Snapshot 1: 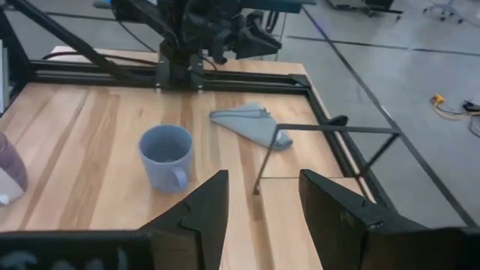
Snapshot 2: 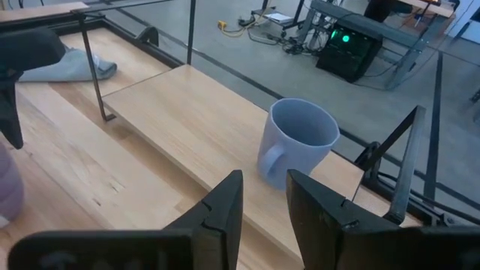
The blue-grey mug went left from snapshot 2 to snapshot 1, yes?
yes
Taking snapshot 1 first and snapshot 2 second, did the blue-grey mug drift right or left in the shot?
right
